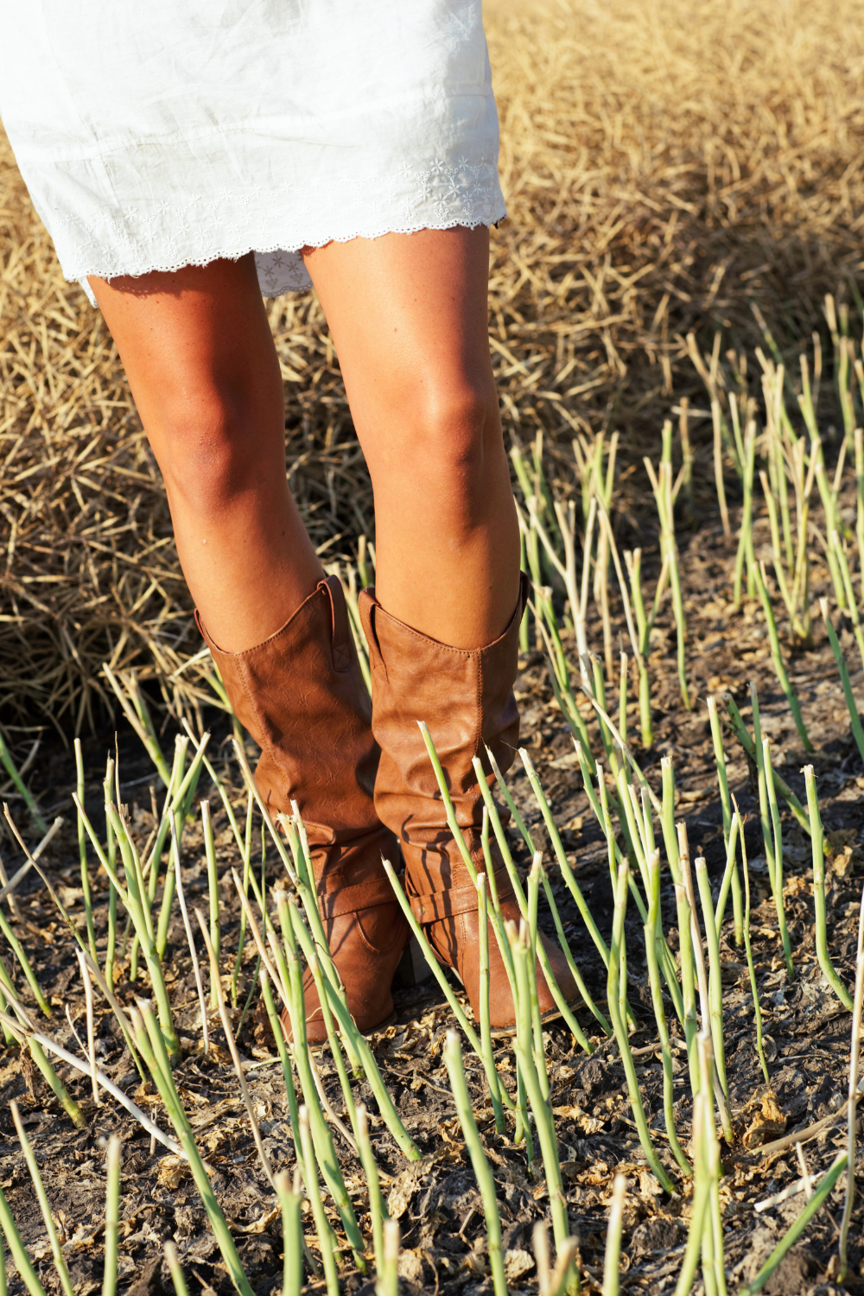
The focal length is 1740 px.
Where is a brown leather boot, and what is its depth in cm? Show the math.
Position in the image: (324, 790)
Opposite edges: (289, 622), (378, 1026)
Size in the image = √((378 - 289)² + (1026 - 622)²) = 414 px
Actual size ≈ 32.0 cm
Depth = focal length · actual size / size in the image = 1740 · 32.0 / 414 = 134.5 cm
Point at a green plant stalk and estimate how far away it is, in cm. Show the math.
Position in the image: (659, 1011)
Opposite edges: (651, 853), (688, 1174)
Size in the image = √((688 - 651)² + (1174 - 853)²) = 323 px
Actual size ≈ 20.6 cm
Depth = focal length · actual size / size in the image = 1740 · 20.6 / 323 = 111.0 cm
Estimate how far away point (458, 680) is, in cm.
125.3
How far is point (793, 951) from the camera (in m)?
1.33
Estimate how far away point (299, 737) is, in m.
1.34
